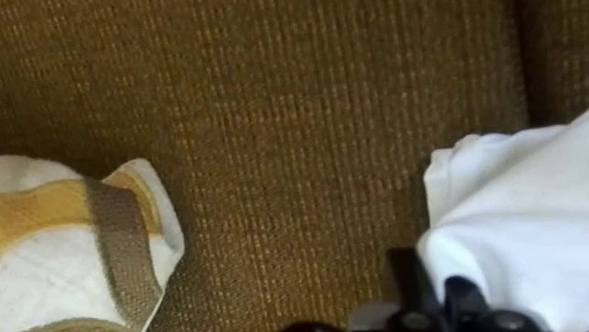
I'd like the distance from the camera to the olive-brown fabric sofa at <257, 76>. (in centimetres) It's 25.9cm away.
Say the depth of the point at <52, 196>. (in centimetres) Somewhere near 25.8cm.
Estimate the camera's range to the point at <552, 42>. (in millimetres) I'd estimate 232mm.
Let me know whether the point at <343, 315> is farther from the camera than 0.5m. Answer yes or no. no
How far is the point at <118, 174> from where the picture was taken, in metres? Looks like 0.294m.
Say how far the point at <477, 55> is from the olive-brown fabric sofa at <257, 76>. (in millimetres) 81mm or so.
